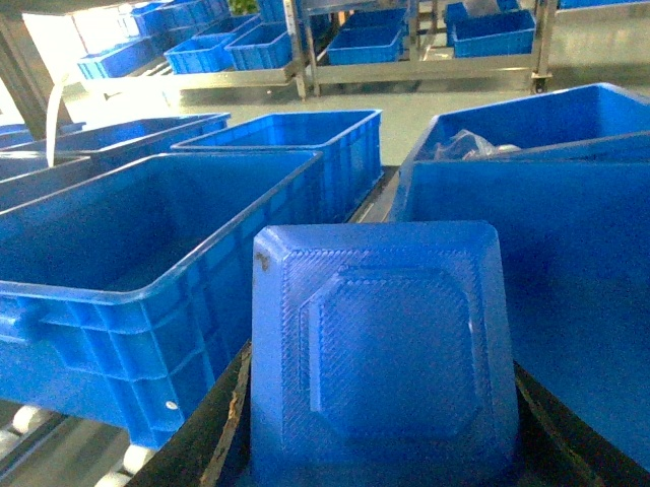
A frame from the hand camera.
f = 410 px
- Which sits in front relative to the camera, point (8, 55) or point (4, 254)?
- point (4, 254)
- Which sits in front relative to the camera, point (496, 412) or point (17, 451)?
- point (496, 412)
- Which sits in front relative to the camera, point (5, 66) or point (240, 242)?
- point (240, 242)
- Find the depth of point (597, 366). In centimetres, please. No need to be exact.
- ~41 cm
